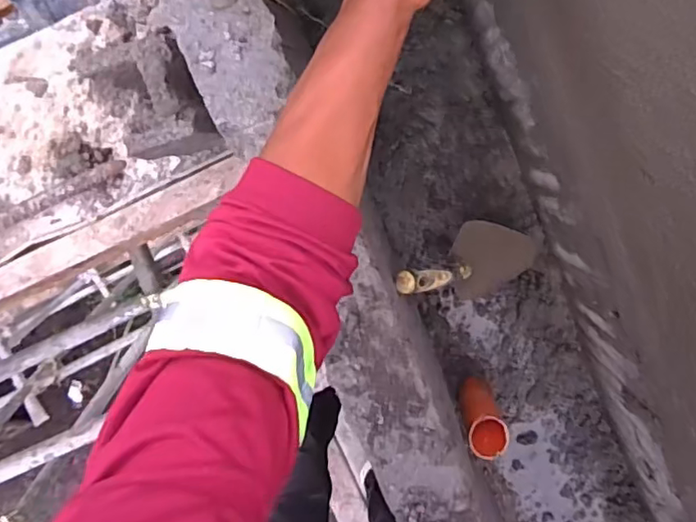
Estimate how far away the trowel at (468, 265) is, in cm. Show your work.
Edges: (407, 296), (510, 228)
Actual size ≈ 16.5 cm
Size in the image = sqrt((510 - 407)^2 + (296 - 228)^2) = 123 px
Focal length ≈ 580 px
Depth = focal length * actual size / size in the image = 580 * 16.5 / 123 = 77.8 cm
